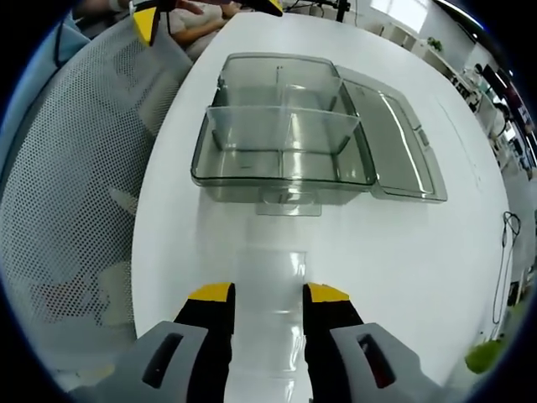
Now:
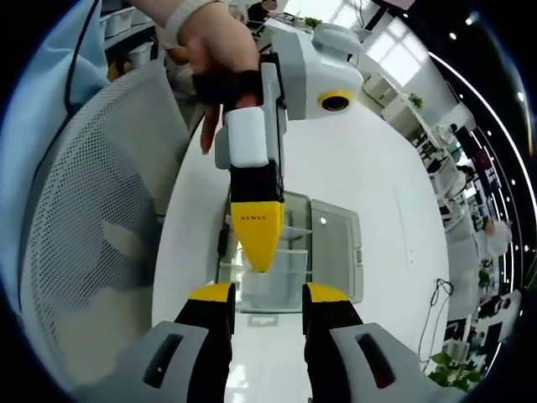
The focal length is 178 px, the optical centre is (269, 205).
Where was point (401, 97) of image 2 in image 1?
[420, 43]
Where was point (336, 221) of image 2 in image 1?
[380, 97]
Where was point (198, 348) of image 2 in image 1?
on the gripper
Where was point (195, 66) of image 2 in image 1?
moved
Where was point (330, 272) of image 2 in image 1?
[393, 150]
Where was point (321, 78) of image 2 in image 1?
out of view
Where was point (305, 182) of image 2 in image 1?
hidden
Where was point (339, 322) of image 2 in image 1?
on the gripper
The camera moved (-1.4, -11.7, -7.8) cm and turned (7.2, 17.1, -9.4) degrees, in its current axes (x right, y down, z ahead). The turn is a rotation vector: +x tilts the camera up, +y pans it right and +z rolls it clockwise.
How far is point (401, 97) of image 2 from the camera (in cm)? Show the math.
Same point in image 1: (420, 43)
Lens distortion: too large to triangulate
Depth by eye ≈ 229.7 cm
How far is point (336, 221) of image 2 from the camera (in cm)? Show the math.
Same point in image 1: (380, 97)
Lens distortion: too large to triangulate
Depth by eye ≈ 28.4 cm
